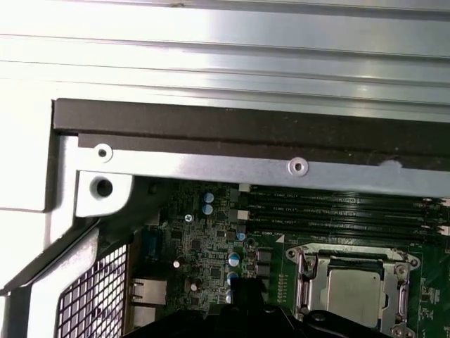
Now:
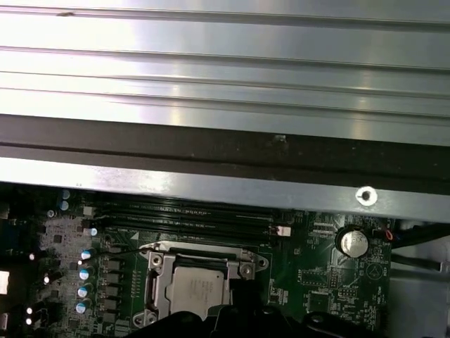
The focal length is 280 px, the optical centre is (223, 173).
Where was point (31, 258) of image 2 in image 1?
[176, 265]
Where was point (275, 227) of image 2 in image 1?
[432, 226]
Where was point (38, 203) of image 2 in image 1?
[172, 207]
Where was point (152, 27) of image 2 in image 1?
[281, 21]
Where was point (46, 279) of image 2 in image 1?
[193, 287]
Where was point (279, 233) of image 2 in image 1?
[442, 232]
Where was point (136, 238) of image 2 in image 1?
[282, 241]
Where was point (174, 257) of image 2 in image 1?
[328, 259]
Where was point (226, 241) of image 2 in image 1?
[376, 242]
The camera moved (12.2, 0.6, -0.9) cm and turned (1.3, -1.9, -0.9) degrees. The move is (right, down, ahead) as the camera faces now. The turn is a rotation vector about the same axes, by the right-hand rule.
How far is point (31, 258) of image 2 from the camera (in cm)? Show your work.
Same point in image 1: (176, 265)
Lens distortion: small
With the camera's turn undone = (176, 265) rotated by (-1.3, 1.9, 0.9) degrees = (184, 271)
Disparity in x = 184 − 31 = 153 px
Pixels from centre = 184 − 223 = -39 px
Depth = (focal length × move right − pixels from centre × move ahead) / disparity = (280 × 12.2 − (-39) × (-0.9)) / 153 = (3416 − 35.1) / 153 = 3380.9 / 153 = 22.1 cm
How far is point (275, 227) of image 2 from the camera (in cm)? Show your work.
Same point in image 1: (432, 226)
Lens distortion: small
With the camera's turn undone = (432, 226) rotated by (-1.3, 1.9, 0.9) degrees = (447, 238)
Disparity in x = 447 − 275 = 172 px
Pixels from centre = 447 − 223 = 224 px
Depth = (focal length × move right − pixels from centre × move ahead) / disparity = (280 × 12.2 − 224 × (-0.9)) / 172 = (3416 − (-201.6)) / 172 = 3617.6 / 172 = 21.0 cm
